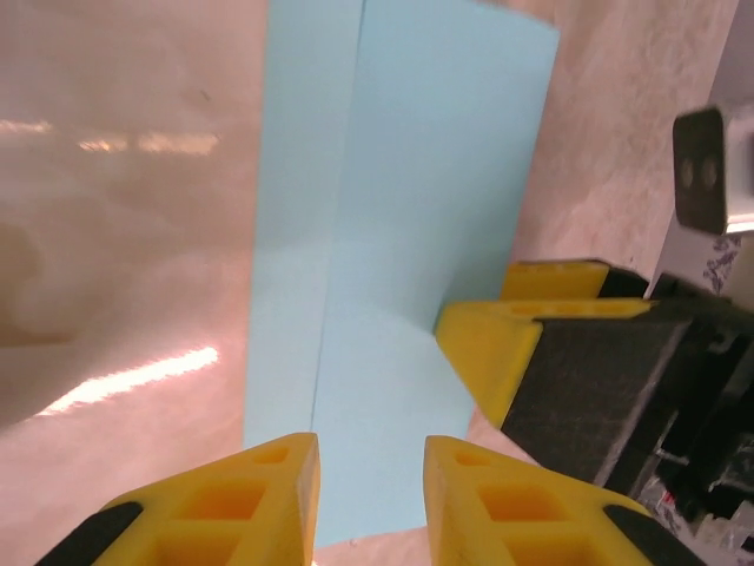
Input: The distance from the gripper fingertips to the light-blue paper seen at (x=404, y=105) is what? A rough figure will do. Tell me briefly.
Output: Close to 9 centimetres.
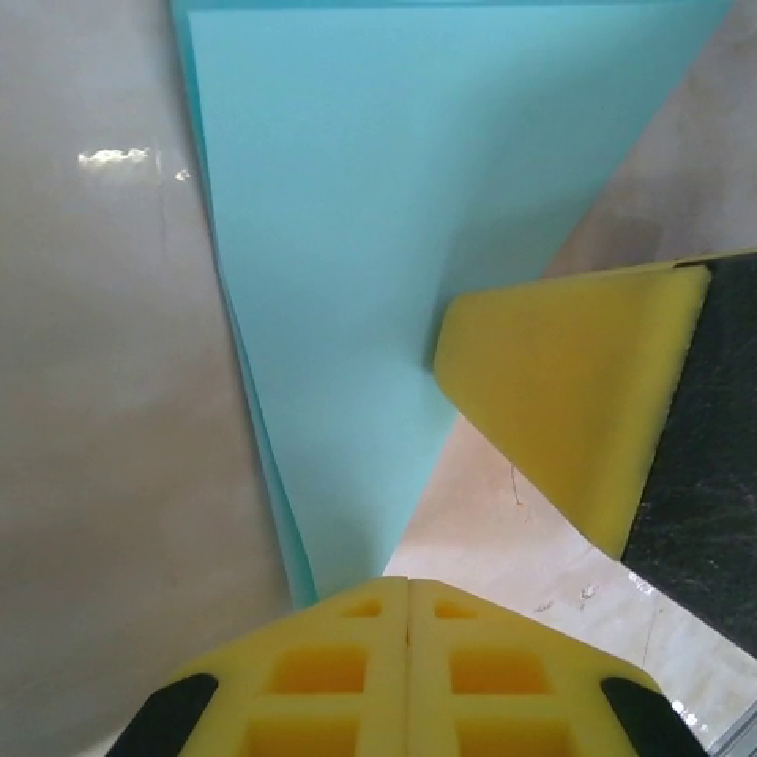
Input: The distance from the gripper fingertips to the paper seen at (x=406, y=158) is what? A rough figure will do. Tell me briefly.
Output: Close to 7 centimetres.
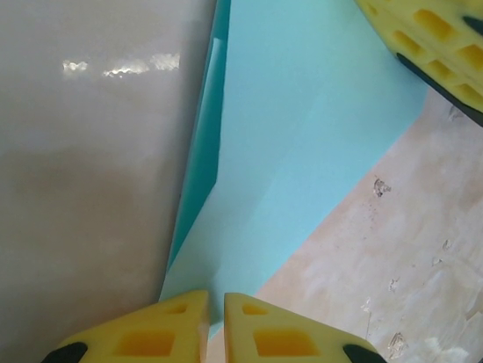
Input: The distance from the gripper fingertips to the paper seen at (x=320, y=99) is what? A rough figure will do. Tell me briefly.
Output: Close to 6 centimetres.
